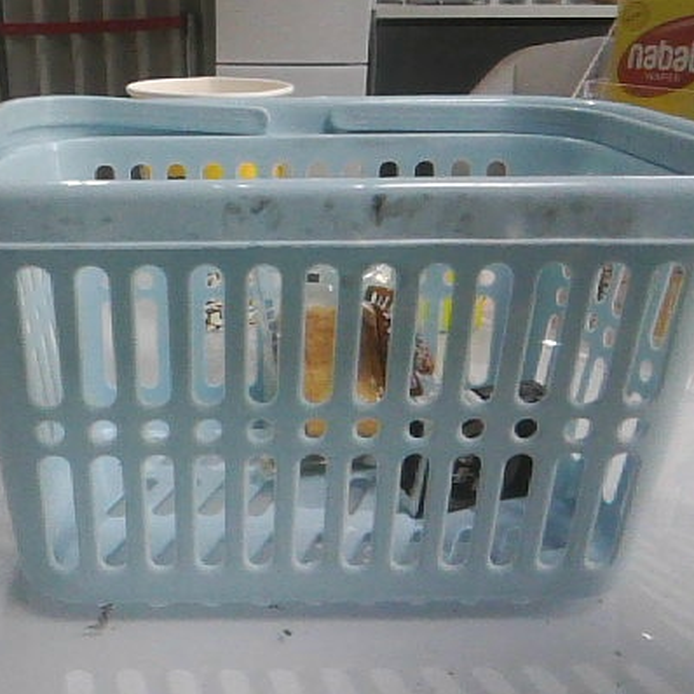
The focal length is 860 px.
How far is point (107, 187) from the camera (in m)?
0.25
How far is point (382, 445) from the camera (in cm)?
31.2
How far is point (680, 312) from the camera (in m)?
0.29
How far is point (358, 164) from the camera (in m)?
0.46
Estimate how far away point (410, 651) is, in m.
0.34
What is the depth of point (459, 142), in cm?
45.7
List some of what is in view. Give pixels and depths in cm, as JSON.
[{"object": "grey sofa chair", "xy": [560, 67], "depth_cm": 162.5}, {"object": "orange corn snack box", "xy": [665, 316], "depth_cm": 29.4}]
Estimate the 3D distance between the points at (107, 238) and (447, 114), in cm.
27.0
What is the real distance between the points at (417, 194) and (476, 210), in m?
0.02
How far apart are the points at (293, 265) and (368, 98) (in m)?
0.22
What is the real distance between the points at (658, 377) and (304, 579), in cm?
15.1
